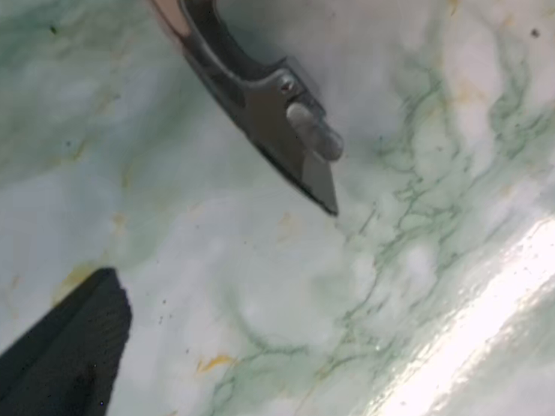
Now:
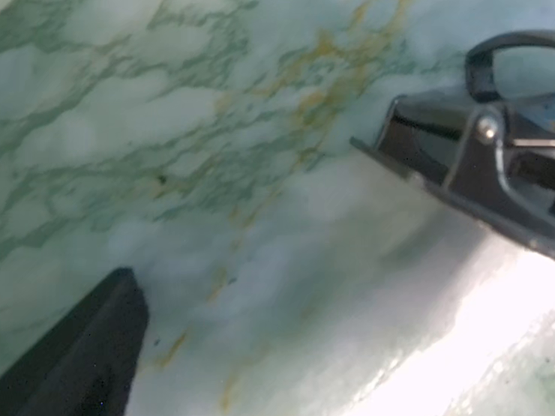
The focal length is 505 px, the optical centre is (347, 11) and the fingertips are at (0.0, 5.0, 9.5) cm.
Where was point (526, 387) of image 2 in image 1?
[366, 161]
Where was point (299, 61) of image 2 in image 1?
out of view
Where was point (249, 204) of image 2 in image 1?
[121, 41]
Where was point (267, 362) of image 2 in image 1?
[152, 152]
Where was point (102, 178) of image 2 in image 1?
[10, 33]
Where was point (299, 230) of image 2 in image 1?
[162, 56]
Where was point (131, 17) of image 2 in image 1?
out of view
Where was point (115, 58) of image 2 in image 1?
out of view
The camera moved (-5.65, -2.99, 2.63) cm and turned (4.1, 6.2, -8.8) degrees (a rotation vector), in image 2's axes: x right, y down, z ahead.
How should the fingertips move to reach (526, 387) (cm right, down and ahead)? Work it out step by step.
In image 1: (366, 161)
Lens distortion: small
Without the rotation = (366, 161) rotated by (-4.1, -6.2, 8.8) degrees = (285, 199)
Parallax in x = 285 - 526 = -241 px
Pixels from centre = 285 - 347 = -62 px
Depth = (focal length · move right - pixels from centre · move ahead) / parallax = (505 · (-5.65) - (-62) · 2.63) / (-241) = (-2853.25 - (-163.06)) / (-241) = -2690.19 / (-241) = 11.2 cm
Right of the camera ≈ 4.0 cm
Down from the camera ≈ 7.9 cm
Offset = (right, down, depth) - fingertips = (4.0, 7.9, 11.2) - (0.0, 5.0, 9.5) = (4.0, 2.9, 1.7) cm
Between the fingers? no
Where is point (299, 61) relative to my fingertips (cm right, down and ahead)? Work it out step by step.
In image 1: out of view, so can't triangulate
Depth by eye ≈ 10.4 cm
Right of the camera = (x - centre x) · depth / focal length = (299 - 347) · 10.4 / 505 = -1.0 cm
Down from the camera = (y - centre y) · depth / focal length = (61 - 11) · 10.4 / 505 = 1.0 cm
Offset = (right, down, depth) - fingertips = (-1.0, 1.0, 10.4) - (0.0, 5.0, 9.5) = (-1.0, -4.0, 0.9) cm
Between the fingers? no
